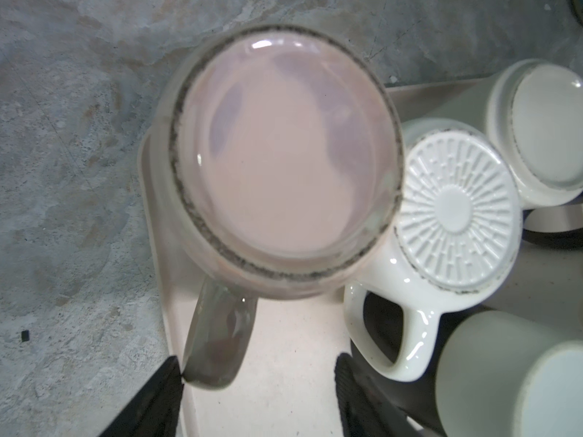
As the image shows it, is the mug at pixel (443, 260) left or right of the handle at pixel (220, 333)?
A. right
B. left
A.
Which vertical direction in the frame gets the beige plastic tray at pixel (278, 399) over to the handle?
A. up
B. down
A.
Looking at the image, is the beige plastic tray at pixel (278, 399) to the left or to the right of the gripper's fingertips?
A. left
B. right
B.
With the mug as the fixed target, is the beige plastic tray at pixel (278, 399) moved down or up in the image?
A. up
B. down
A.
